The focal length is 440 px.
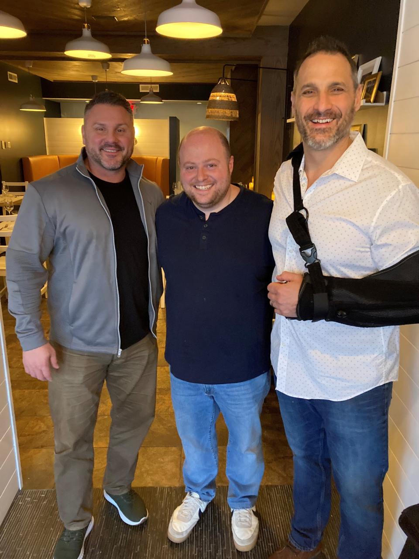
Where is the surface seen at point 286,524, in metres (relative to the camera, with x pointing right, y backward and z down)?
(0.35, -2.00, 1.12)

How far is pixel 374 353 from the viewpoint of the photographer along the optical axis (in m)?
1.37

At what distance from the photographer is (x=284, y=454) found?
2.52 meters

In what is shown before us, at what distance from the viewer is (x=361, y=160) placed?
4.27 ft

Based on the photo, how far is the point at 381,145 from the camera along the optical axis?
253cm

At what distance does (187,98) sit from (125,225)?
1069cm

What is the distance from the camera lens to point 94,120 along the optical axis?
177cm

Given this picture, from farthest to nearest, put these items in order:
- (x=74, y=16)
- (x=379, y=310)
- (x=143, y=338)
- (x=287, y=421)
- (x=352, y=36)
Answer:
(x=74, y=16) → (x=352, y=36) → (x=143, y=338) → (x=287, y=421) → (x=379, y=310)

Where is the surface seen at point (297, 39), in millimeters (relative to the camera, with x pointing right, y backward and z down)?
(929, -4598, -2526)

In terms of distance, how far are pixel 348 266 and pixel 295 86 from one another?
61 centimetres

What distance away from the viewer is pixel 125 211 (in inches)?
69.9

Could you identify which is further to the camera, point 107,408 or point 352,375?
point 107,408

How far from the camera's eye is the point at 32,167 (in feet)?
30.9

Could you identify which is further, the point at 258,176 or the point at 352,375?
the point at 258,176

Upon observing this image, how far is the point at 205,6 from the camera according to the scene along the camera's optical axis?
3.96m

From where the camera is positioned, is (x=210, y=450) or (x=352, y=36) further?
(x=352, y=36)

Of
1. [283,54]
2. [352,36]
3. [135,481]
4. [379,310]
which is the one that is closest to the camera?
[379,310]

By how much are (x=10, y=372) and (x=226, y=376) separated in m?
2.48

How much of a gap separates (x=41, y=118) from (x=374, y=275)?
1166 cm

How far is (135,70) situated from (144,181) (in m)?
2.10

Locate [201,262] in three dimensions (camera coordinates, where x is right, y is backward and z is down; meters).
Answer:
(-0.03, -1.65, -0.06)

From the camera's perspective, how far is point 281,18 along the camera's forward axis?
4.77 meters

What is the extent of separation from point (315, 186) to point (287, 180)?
6.2 inches
